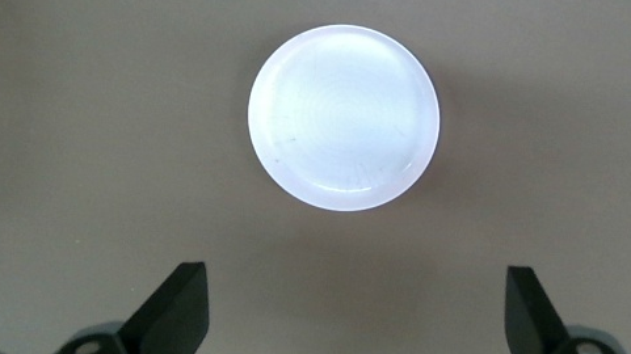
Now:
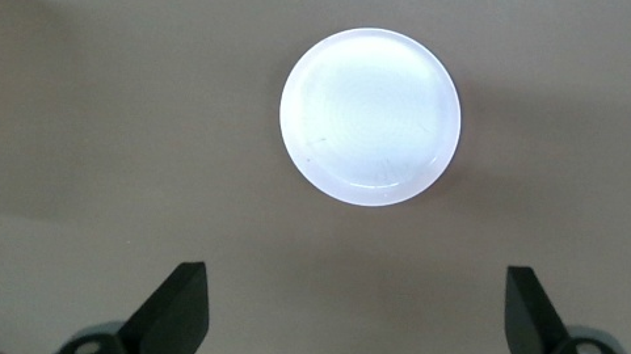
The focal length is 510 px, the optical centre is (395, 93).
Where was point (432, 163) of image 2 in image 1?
[407, 168]
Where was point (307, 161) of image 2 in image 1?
[276, 162]
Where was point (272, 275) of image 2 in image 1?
[234, 279]
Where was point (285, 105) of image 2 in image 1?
[254, 102]
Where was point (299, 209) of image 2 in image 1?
[266, 211]
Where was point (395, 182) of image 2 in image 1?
[368, 187]
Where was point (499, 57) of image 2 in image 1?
[481, 60]
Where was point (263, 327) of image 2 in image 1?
[223, 332]
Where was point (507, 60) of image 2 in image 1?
[489, 65]
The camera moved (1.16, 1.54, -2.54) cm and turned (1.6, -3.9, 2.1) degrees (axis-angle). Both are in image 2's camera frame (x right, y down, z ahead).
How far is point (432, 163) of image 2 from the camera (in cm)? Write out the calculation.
In image 1: (407, 168)
Lens distortion: small
Without the rotation = (407, 168) rotated by (-1.6, 3.9, -2.1) degrees = (445, 182)
Disparity in y = 182 - 163 = 19 px
Pixels from centre = 182 - 93 = 89 px
Depth = (focal length * move down - pixels from centre * move ahead) / disparity = (510 * 1.54 - 89 * (-2.54)) / 19 = (785.4 - (-226.06)) / 19 = 1011.46 / 19 = 53.2 cm
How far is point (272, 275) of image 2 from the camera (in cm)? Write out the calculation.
In image 1: (234, 279)
Lens distortion: small
Without the rotation = (234, 279) rotated by (-1.6, 3.9, -2.1) degrees = (277, 297)
Disparity in y = 297 - 275 = 22 px
Pixels from centre = 297 - 93 = 204 px
Depth = (focal length * move down - pixels from centre * move ahead) / disparity = (510 * 1.54 - 204 * (-2.54)) / 22 = (785.4 - (-518.16)) / 22 = 1303.56 / 22 = 59.3 cm
